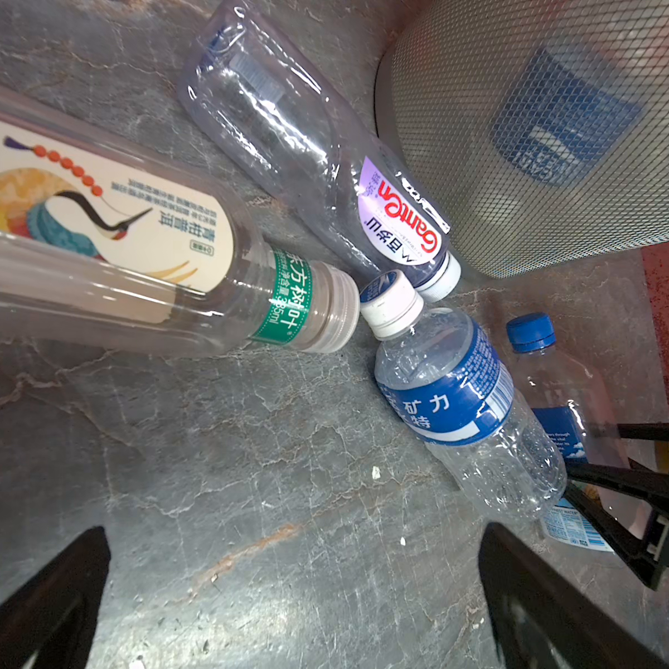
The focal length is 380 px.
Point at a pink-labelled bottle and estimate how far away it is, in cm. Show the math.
Pixel: (313, 157)
Endpoints: (200, 35), (443, 297)
Size in the image = √((443 - 200)² + (297 - 35)²) = 357 px
Actual size ≈ 17.8 cm
Distance from the camera = focal length · actual size / size in the image = 380 · 17.8 / 357 = 18.9 cm
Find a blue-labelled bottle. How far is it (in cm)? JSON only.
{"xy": [452, 394], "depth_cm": 19.5}
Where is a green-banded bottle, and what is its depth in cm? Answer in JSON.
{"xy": [87, 255], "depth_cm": 10.1}
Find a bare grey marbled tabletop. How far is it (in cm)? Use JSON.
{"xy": [53, 433], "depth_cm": 14.0}
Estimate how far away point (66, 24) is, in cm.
16.7
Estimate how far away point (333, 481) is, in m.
0.208
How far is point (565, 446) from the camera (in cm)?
27.9
